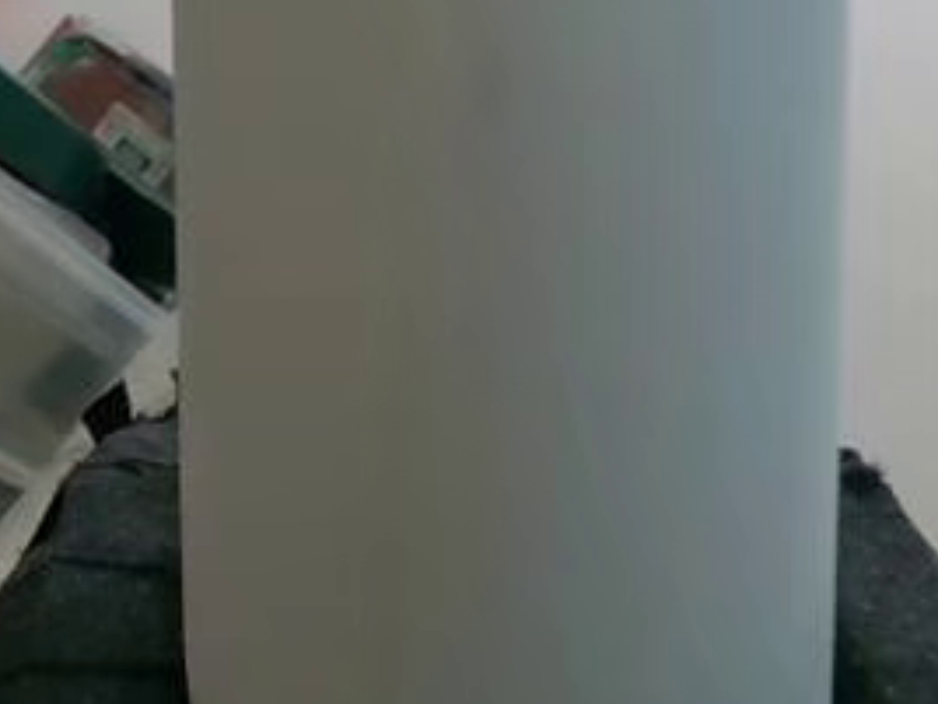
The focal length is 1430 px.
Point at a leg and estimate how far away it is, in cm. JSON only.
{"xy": [512, 257], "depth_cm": 5.5}
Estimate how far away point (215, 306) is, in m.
0.06
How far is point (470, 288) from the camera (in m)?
0.06
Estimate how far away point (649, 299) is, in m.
0.06
